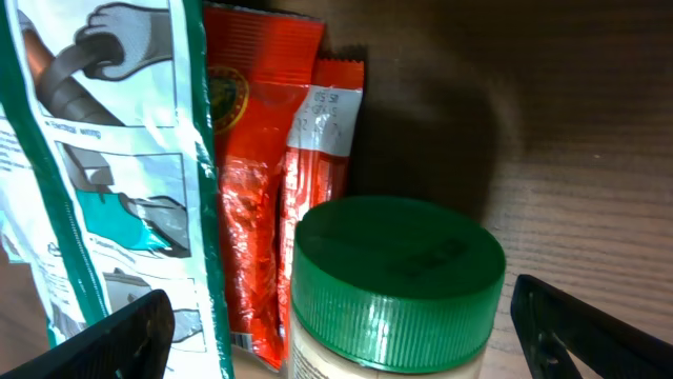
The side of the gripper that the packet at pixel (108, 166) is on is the left.
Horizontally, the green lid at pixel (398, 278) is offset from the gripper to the right.
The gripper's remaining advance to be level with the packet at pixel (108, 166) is 1.5 inches.
